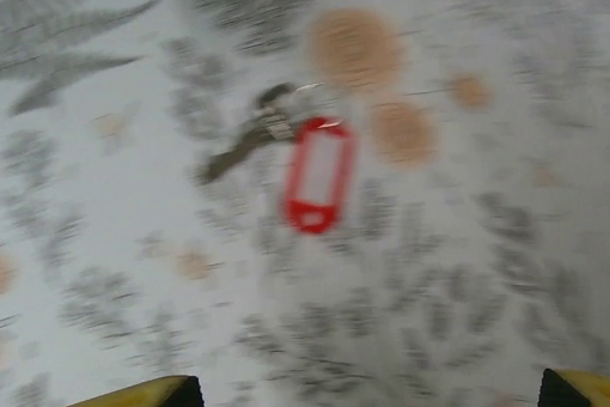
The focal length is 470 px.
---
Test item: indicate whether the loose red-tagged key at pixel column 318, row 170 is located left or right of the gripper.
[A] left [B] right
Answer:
[A] left
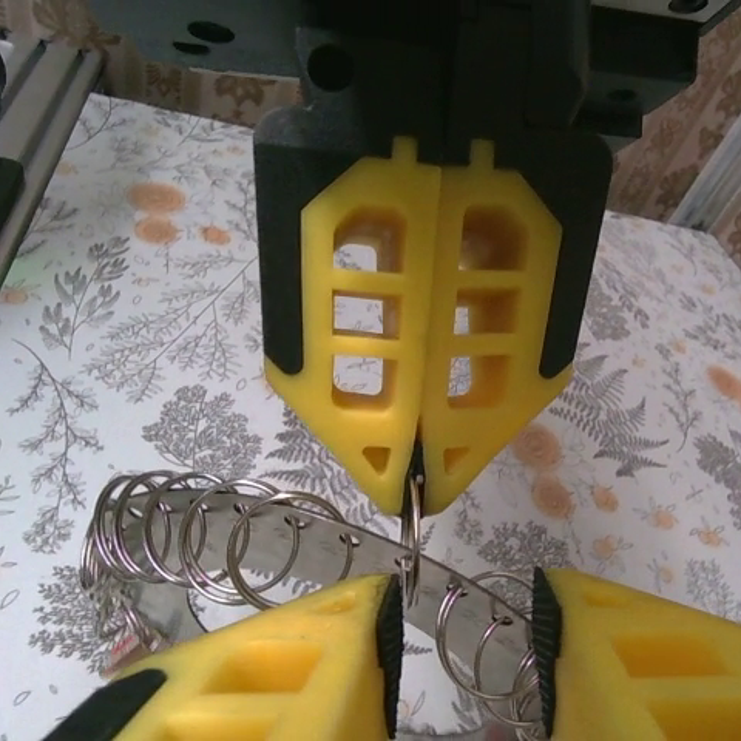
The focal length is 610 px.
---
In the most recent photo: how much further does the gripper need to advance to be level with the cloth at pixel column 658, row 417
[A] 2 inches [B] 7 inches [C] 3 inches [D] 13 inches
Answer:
[D] 13 inches
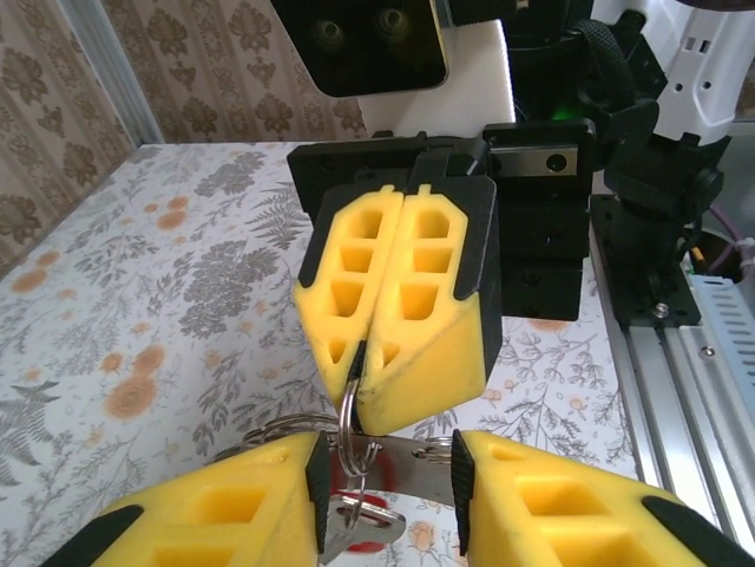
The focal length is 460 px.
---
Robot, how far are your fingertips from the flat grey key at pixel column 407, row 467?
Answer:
1 inch
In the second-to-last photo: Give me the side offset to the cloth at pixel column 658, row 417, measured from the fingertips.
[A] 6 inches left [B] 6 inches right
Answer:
[B] 6 inches right
